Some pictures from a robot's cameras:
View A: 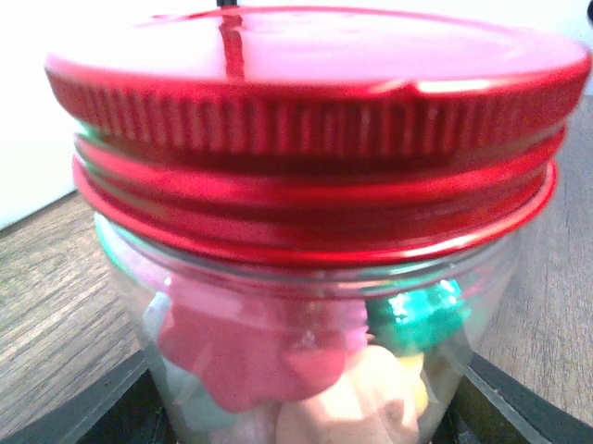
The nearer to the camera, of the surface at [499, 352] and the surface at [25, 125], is the surface at [499, 352].
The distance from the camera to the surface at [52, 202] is 8.3 inches.
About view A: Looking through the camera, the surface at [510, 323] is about 6.0 inches away.
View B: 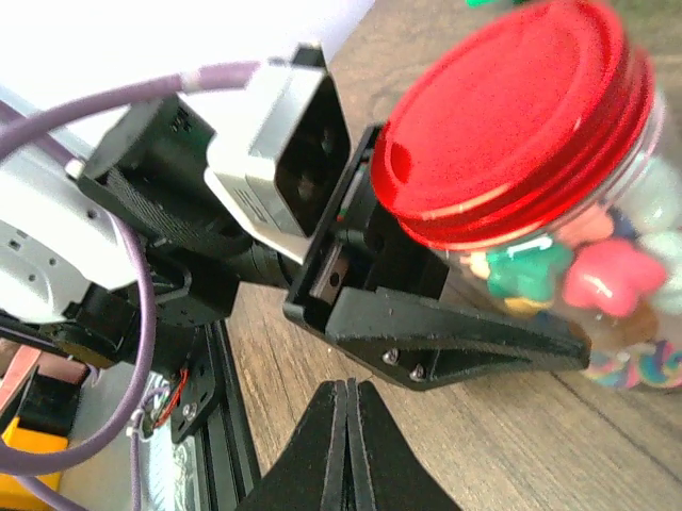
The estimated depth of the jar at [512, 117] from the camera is 3.4 inches.
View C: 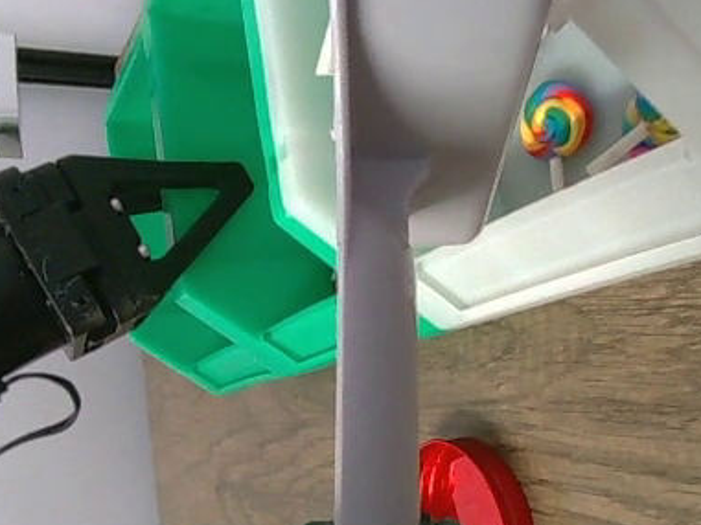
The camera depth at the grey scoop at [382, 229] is 3.5 inches.
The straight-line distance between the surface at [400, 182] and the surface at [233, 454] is 17.8 inches.
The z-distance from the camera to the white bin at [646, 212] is 5.9 inches.
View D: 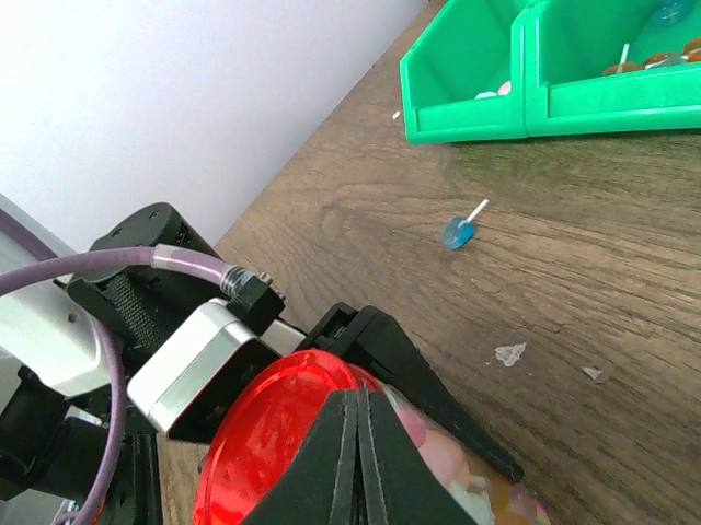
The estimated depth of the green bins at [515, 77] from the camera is 10.4 inches.
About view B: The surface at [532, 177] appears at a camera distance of 3.1 inches.
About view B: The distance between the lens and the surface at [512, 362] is 5.7 inches.
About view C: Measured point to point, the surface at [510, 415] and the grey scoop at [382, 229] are 7.0 inches apart.
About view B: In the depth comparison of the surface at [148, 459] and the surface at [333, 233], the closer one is the surface at [333, 233].
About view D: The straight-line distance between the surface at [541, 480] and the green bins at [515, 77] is 8.9 inches.
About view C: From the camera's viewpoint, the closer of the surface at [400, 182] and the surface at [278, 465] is the surface at [400, 182].
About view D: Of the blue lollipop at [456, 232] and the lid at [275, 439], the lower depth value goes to the lid.
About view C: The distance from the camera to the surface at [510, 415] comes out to 9.8 inches.
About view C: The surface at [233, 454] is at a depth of 20.1 inches.
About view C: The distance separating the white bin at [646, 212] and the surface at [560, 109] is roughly 2.8 inches.
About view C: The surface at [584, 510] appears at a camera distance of 8.6 inches.
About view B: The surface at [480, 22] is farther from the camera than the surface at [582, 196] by 10.8 inches.
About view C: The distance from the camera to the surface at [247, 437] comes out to 19.0 inches.
